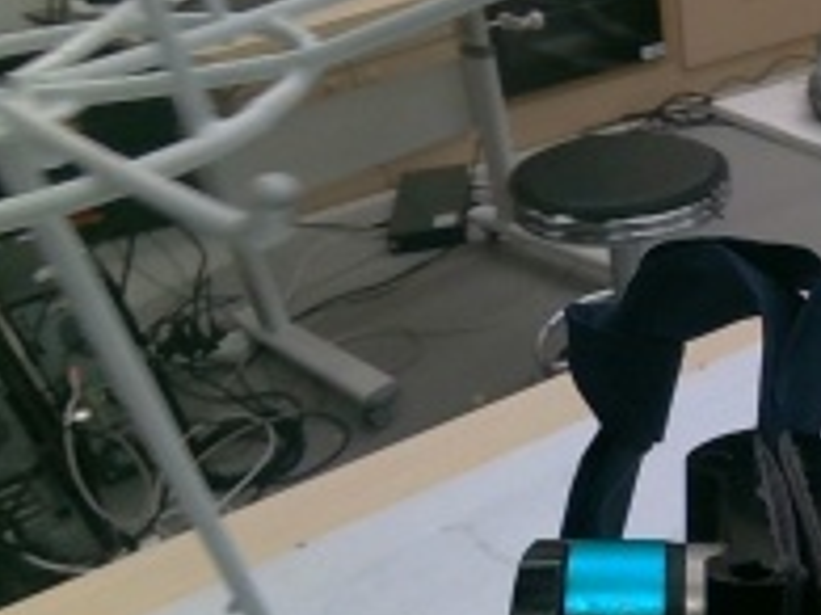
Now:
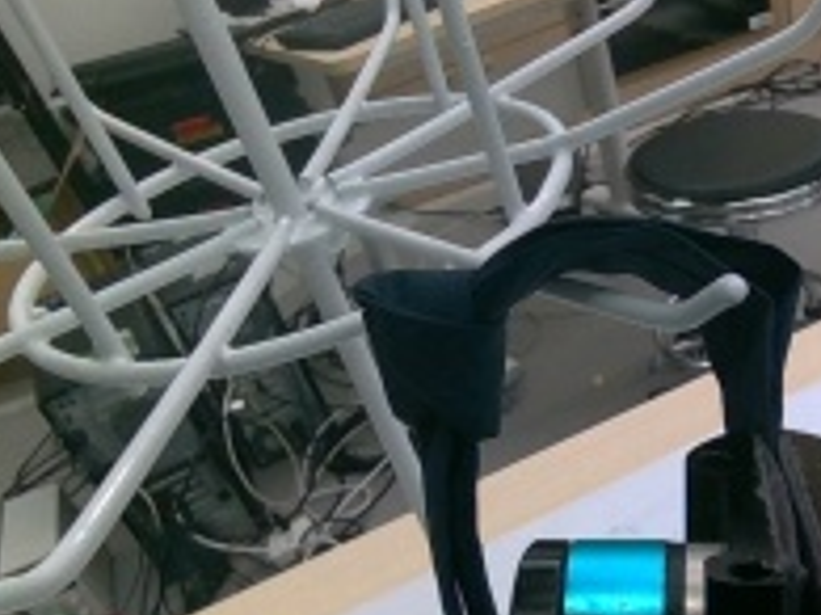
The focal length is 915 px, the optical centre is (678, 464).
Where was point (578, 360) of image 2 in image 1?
[459, 378]
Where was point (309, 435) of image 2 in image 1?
hidden
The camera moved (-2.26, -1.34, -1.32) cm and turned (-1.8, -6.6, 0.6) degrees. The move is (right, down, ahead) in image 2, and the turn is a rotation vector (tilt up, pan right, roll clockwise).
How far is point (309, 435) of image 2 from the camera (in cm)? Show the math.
Same point in image 1: hidden, so can't triangulate
Estimated depth: about 160.5 cm
